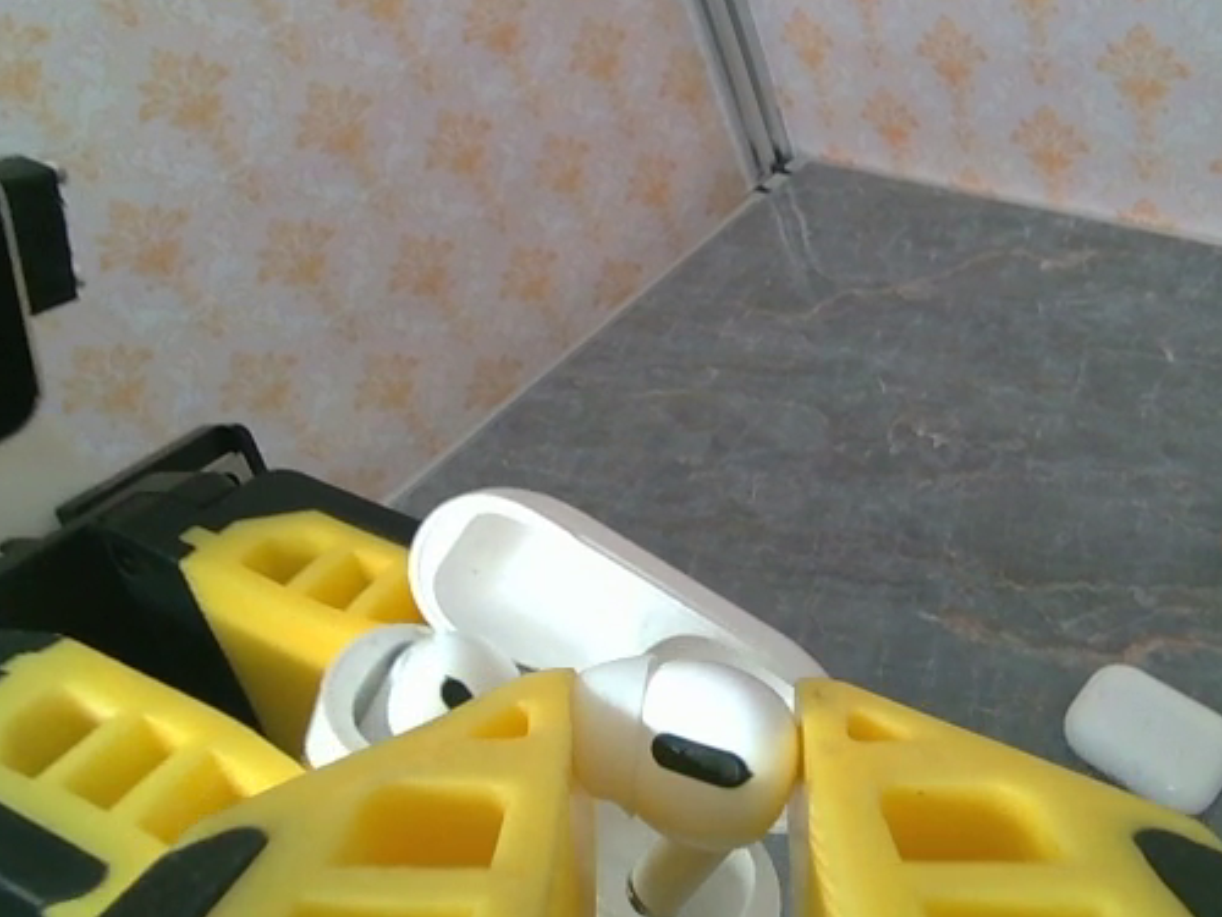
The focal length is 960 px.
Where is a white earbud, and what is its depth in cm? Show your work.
Location: (690, 742)
Edge pixels: (646, 656), (729, 852)
Size in pixels = √((729 - 646)² + (852 - 656)²) = 213 px
True size ≈ 1.8 cm
Distance = focal length × true size / size in pixels = 960 × 1.8 / 213 = 8.1 cm
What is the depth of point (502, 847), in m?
0.062
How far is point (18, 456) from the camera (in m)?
0.149
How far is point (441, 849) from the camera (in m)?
0.072
